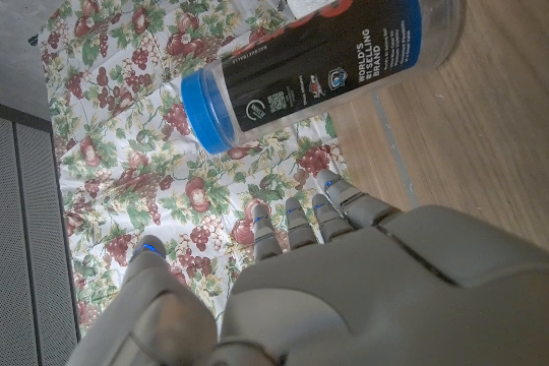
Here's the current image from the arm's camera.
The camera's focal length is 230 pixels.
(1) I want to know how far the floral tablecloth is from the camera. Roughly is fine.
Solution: It's about 719 millimetres away.
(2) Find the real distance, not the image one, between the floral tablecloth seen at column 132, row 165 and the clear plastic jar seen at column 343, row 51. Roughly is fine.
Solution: The distance is about 711 millimetres.
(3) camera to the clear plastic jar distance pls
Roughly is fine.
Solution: Roughly 146 millimetres from the viewpoint.
